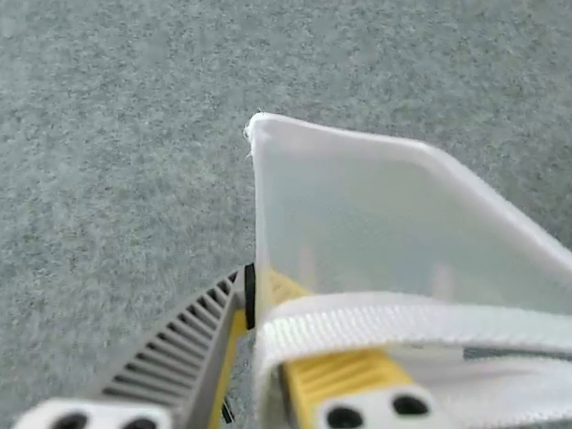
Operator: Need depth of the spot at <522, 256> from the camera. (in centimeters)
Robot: Roughly 19.2 cm
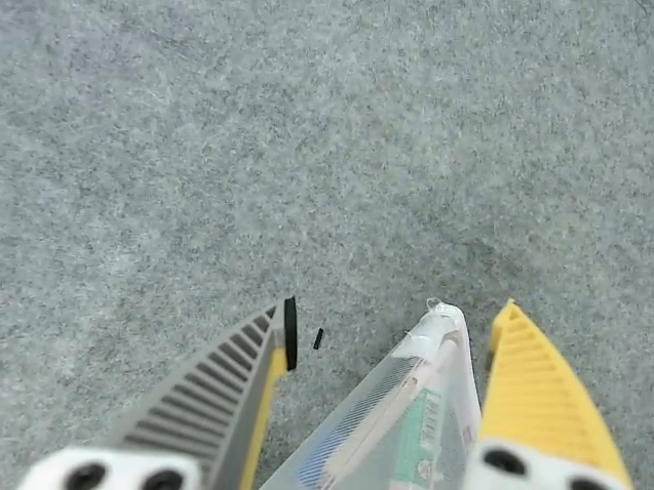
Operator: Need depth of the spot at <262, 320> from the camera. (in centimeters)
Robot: Roughly 11.8 cm
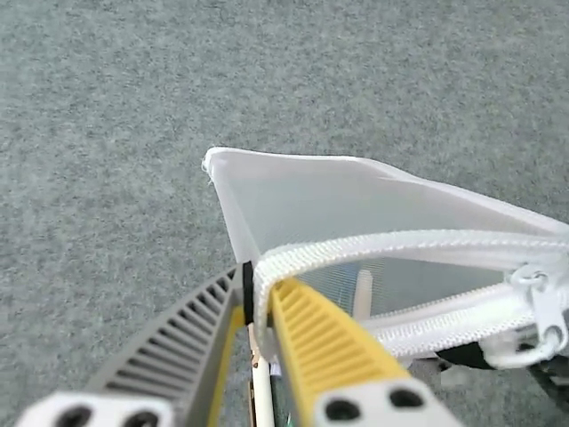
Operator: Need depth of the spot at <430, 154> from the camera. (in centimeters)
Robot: Roughly 35.0 cm
